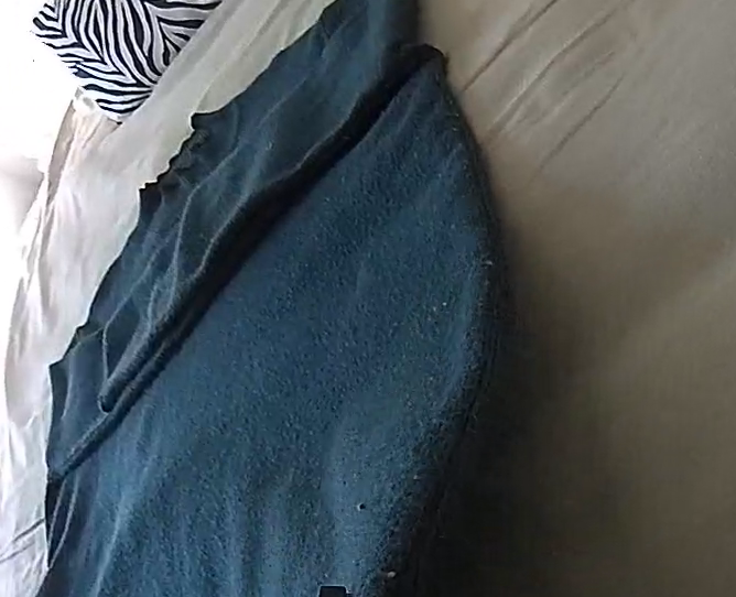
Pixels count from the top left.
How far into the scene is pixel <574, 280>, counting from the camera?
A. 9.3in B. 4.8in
A
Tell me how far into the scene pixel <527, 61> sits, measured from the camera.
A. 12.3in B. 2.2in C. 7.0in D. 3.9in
A
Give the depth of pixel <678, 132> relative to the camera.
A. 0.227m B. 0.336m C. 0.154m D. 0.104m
A
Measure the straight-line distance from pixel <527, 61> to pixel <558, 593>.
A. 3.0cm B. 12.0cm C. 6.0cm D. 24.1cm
D
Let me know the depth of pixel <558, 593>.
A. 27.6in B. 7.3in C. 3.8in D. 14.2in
B
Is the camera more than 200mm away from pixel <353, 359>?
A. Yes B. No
A
